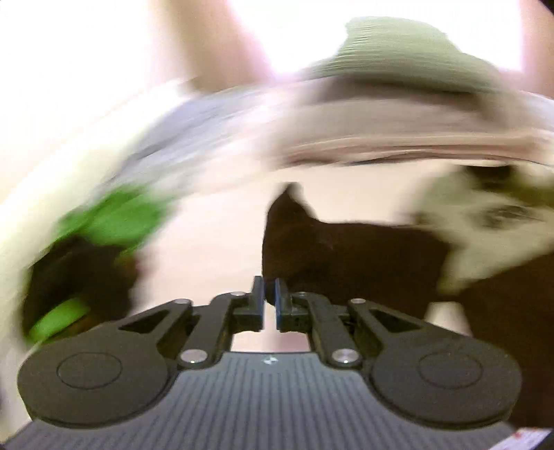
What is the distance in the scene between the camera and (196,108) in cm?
110.1

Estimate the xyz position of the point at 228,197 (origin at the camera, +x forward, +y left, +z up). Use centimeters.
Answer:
(53.6, 10.4, 6.0)

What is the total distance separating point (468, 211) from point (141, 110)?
1.23 m

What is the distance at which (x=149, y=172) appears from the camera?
728 millimetres

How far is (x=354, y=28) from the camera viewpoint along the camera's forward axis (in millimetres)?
437

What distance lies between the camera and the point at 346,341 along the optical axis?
0.225 feet

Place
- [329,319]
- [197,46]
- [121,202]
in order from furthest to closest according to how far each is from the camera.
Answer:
[197,46]
[121,202]
[329,319]

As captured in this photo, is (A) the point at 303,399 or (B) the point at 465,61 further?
(B) the point at 465,61

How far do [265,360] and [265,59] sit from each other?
1.65 metres

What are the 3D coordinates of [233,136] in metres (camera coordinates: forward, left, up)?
(0.775, 0.141, 0.287)

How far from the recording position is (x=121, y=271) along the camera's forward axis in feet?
1.25

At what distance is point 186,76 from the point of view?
4.718 ft

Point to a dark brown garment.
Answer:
(364, 256)

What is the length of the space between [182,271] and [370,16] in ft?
2.38

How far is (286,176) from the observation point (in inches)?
21.36

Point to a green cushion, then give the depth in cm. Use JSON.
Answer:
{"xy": [409, 59], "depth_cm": 38.9}

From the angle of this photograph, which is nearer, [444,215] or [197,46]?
[444,215]

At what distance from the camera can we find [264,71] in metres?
1.38

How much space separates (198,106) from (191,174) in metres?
0.67
